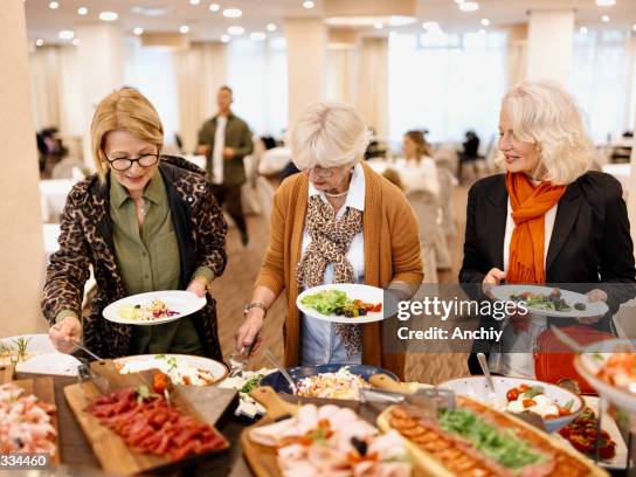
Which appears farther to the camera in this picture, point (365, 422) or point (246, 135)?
point (246, 135)

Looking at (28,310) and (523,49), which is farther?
(523,49)

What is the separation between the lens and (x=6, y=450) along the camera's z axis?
1.16 metres

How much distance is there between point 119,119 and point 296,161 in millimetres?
483

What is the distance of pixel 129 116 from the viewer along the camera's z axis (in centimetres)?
185

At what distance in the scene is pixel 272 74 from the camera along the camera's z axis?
51.3ft

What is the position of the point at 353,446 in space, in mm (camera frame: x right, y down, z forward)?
(55, 323, 1089)

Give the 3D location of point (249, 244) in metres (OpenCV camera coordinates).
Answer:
(-0.74, 0.07, 7.60)

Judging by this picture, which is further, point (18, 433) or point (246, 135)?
point (246, 135)

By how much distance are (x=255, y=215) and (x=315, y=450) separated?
8.60m

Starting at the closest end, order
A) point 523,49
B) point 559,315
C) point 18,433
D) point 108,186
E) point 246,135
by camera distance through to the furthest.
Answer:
1. point 18,433
2. point 559,315
3. point 108,186
4. point 246,135
5. point 523,49

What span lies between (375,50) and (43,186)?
10378 millimetres

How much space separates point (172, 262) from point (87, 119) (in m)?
8.50

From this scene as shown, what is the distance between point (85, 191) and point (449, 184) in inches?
216

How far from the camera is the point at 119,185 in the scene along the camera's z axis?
203 cm

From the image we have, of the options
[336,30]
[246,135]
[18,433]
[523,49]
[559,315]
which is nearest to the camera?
[18,433]

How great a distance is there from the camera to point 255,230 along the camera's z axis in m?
8.42

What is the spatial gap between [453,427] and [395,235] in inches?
37.5

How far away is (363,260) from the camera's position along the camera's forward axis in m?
2.07

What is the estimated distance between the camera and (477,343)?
1953mm

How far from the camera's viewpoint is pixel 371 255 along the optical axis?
204cm

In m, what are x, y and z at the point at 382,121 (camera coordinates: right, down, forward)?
(1.43, -2.59, 15.44)

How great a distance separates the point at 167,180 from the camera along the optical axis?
2.07 metres
